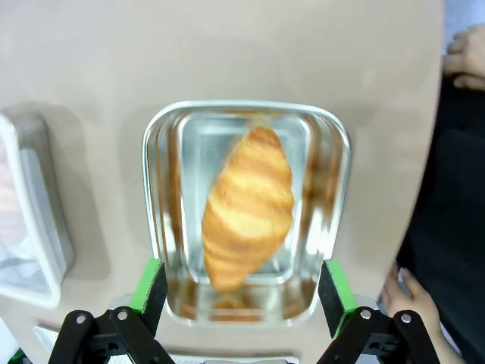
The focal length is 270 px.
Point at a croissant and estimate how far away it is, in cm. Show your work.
Pixel: (248, 208)
Edges: (209, 193), (288, 231)
Span in the image = sqrt((288 - 209)^2 + (231 - 193)^2) = 88 px
True span ≈ 6.3 cm
Depth = focal length * true span / span in the image = 270 * 6.3 / 88 = 19.3 cm
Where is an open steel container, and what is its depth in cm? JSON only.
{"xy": [163, 228], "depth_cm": 19.2}
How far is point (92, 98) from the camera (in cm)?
19.4
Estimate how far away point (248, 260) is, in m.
0.20
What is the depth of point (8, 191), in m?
0.18
